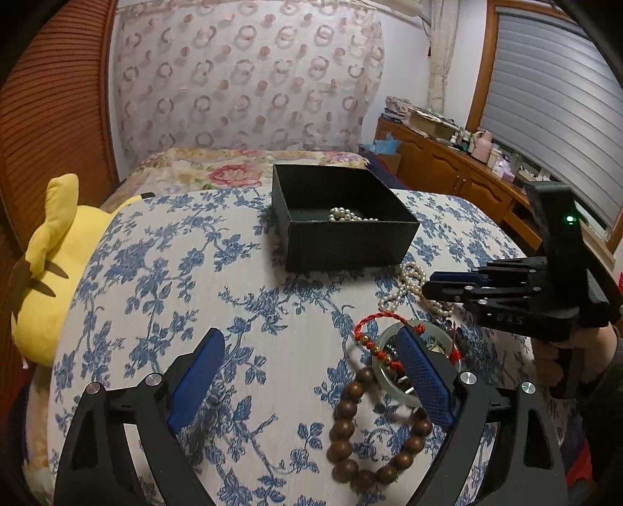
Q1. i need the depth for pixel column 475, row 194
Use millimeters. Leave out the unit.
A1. 1187

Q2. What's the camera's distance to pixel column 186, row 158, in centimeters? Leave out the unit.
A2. 107.4

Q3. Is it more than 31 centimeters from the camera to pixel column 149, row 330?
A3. No.

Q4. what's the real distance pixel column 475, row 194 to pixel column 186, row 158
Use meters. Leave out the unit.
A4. 1.698

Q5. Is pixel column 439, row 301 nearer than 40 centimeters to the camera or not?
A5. Yes.

